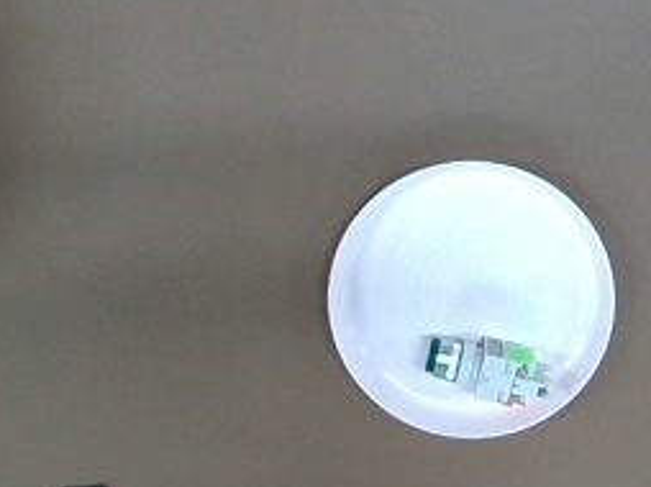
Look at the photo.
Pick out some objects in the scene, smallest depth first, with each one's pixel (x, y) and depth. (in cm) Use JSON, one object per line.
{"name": "small green gray connector", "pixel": [444, 352], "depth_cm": 64.1}
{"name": "white round plate", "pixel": [452, 247], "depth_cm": 64.6}

